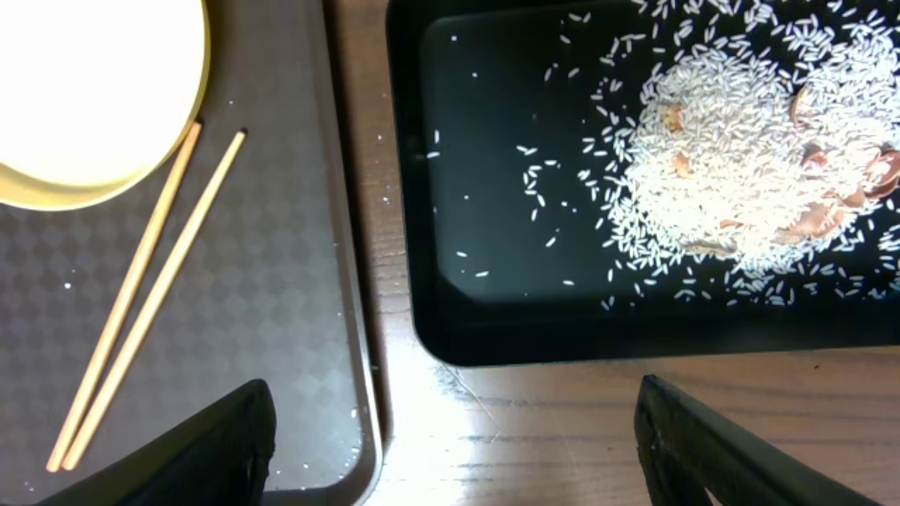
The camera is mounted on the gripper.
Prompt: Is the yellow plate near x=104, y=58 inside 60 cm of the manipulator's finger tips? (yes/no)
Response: Yes

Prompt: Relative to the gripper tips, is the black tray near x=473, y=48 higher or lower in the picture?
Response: Higher

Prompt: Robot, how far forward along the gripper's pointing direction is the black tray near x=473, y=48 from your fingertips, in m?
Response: 0.191 m

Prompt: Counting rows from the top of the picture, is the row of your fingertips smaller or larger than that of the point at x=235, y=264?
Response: Larger

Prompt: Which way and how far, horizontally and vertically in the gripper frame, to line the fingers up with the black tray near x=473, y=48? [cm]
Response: 1.3 cm to the right, 6.9 cm up

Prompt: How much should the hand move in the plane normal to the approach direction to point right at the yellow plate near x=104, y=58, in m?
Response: 0.192 m to the left, 0.064 m up

